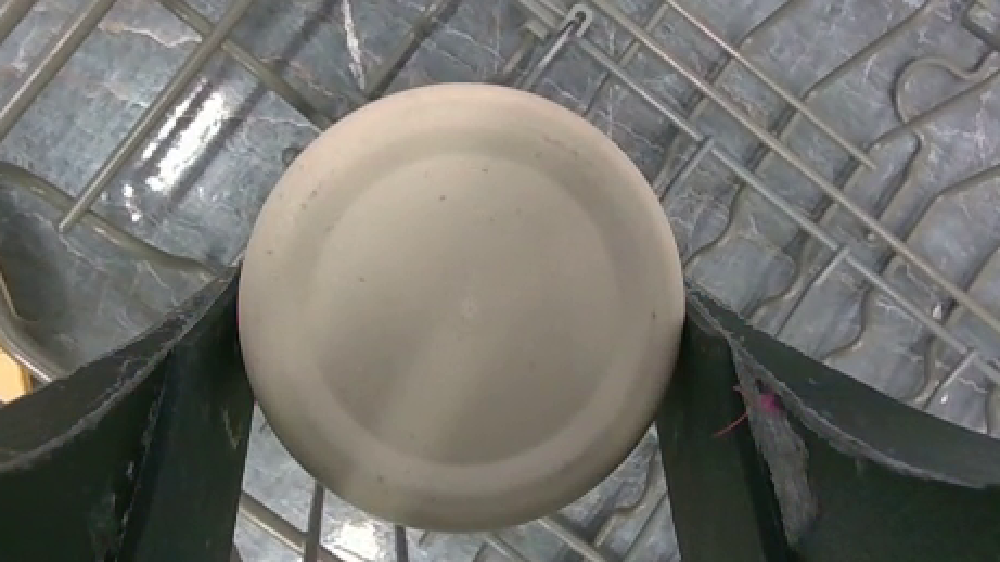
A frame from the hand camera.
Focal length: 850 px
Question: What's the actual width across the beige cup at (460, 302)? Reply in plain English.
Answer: From the image, the width of the beige cup at (460, 302) is estimated at 6.1 cm.

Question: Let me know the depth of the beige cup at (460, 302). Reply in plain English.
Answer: The image puts the beige cup at (460, 302) at a depth of 11.4 cm.

